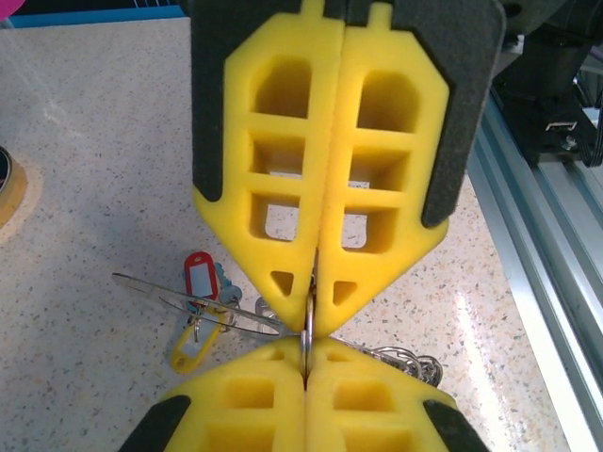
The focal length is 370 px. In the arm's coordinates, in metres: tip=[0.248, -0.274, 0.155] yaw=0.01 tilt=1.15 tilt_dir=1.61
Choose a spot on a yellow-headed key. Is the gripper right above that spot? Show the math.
Yellow-headed key: at (192, 345)
Going straight down, the gripper lands at: (306, 360)
Gap right in the picture ≈ -0.086 m
Gap up in the picture ≈ 0.059 m
Picture right, in the arm's axes = (cos(yaw), sin(yaw)) = (cos(0.01), sin(0.01)) = (1.000, 0.010)
Picture up, in the arm's axes = (-sin(yaw), cos(yaw)) = (-0.010, 1.000)
Move = gap right × picture right + gap up × picture up = -0.086 × (1.000, 0.010) + 0.059 × (-0.010, 1.000) = (-0.087, 0.058) m
New position = tip + move = (0.248, -0.274) + (-0.087, 0.058) = (0.161, -0.216) m
Distance to move = √((-0.087)² + 0.058²) = 0.105 m
Lined up (within 0.02 m)? 0.105 ≥ 0.02, so no
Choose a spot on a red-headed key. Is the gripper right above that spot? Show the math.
Red-headed key: at (200, 275)
Going straight down, the gripper lands at: (306, 360)
Gap right in the picture ≈ -0.088 m
Gap up in the picture ≈ 0.107 m
Picture right, in the arm's axes = (cos(yaw), sin(yaw)) = (cos(0.01), sin(0.01)) = (1.000, 0.010)
Picture up, in the arm's axes = (-sin(yaw), cos(yaw)) = (-0.010, 1.000)
Move = gap right × picture right + gap up × picture up = -0.088 × (1.000, 0.010) + 0.107 × (-0.010, 1.000) = (-0.089, 0.106) m
New position = tip + move = (0.248, -0.274) + (-0.089, 0.106) = (0.159, -0.168) m
Distance to move = √((-0.089)² + 0.106²) = 0.138 m
Lined up (within 0.02 m)? 0.138 ≥ 0.02, so no
